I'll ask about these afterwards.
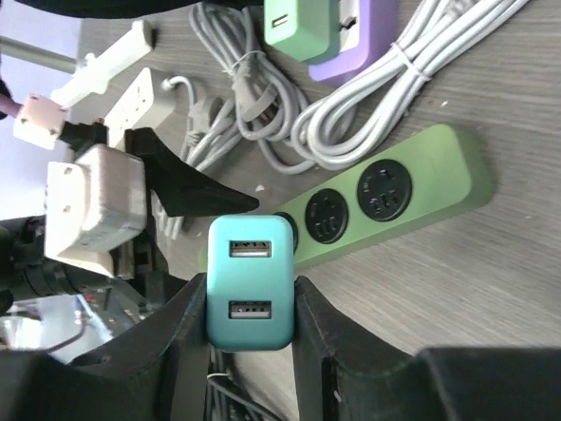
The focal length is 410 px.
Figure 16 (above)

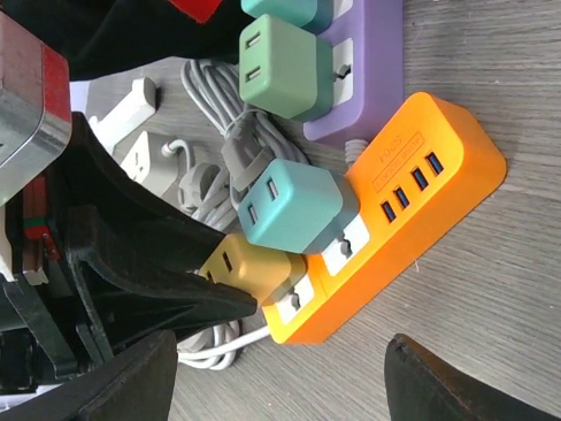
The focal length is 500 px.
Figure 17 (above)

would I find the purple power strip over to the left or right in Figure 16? right
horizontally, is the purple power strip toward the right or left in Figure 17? right
